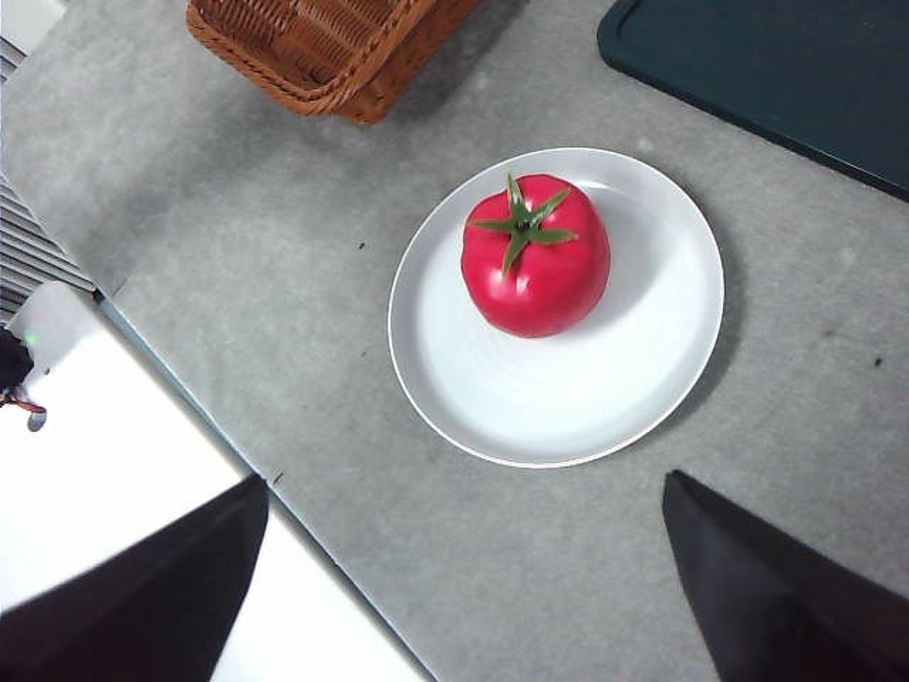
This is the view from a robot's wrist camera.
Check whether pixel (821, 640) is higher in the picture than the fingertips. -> No.
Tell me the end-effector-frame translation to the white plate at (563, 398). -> 0.052 m right, 0.083 m down and 0.206 m forward.
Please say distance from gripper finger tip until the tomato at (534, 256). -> 0.201 m.
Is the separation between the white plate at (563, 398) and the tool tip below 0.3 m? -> Yes.
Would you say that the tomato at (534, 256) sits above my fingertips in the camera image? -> Yes.
